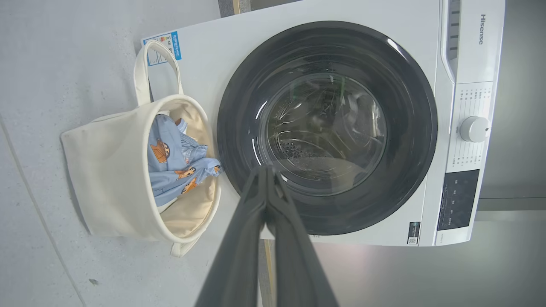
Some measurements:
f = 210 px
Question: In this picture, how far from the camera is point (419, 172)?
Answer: About 17.2 in from the camera.

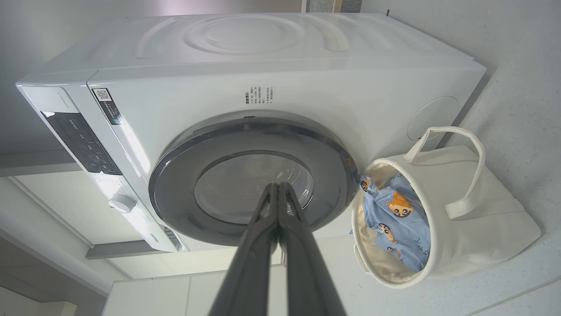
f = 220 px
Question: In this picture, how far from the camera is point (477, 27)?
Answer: About 16.3 in from the camera.

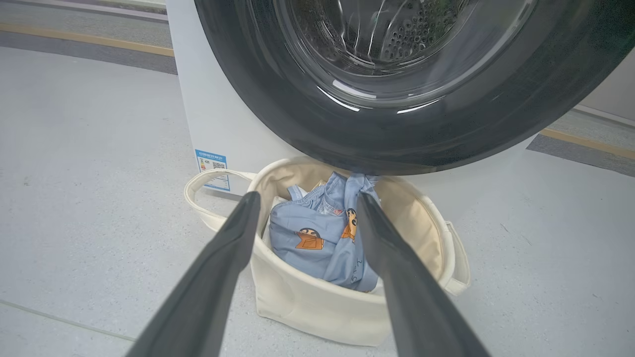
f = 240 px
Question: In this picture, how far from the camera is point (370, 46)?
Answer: About 14.2 in from the camera.

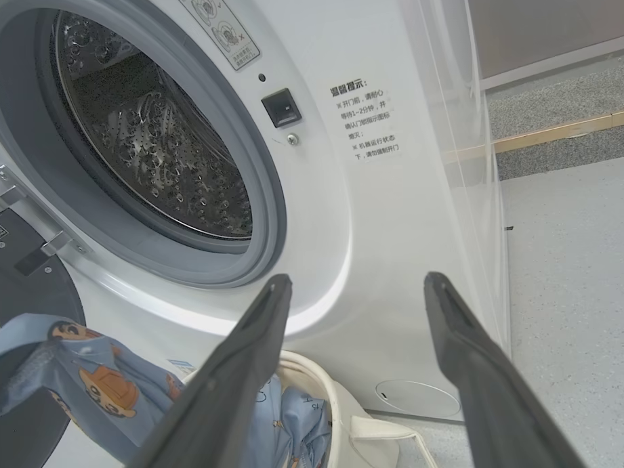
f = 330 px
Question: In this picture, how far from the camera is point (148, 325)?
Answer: About 22.8 in from the camera.

